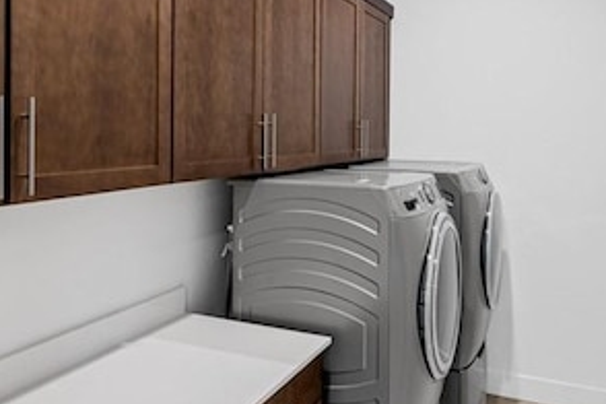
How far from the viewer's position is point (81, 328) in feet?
5.95

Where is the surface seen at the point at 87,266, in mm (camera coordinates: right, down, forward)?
(-676, 191, 1846)

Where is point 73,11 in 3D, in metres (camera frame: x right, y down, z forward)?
(-0.52, -0.43, 1.25)

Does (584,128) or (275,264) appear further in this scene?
(584,128)

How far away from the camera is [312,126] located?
2.44m

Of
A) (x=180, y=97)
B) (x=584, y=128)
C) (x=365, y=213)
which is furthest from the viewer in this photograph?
(x=584, y=128)

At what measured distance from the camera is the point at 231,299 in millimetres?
2289

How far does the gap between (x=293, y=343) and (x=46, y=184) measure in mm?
1010

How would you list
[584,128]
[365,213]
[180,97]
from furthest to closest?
1. [584,128]
2. [365,213]
3. [180,97]

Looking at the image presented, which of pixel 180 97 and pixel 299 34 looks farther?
pixel 299 34

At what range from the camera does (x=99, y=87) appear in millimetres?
1356

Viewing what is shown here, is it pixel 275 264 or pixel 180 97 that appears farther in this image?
pixel 275 264

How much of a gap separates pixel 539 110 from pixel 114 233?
2530 millimetres

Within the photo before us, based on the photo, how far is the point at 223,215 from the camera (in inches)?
98.8

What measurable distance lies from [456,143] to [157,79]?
2.45 metres

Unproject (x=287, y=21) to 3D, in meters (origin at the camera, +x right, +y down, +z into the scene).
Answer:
(-0.06, -0.71, 2.16)

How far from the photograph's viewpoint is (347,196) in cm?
200

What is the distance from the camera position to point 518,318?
353 centimetres

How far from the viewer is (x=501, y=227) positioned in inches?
138

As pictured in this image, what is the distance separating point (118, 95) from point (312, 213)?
862 millimetres

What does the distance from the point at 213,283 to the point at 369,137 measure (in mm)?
1250

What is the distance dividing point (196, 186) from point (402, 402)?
1.09 m

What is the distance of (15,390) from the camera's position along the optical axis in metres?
1.63
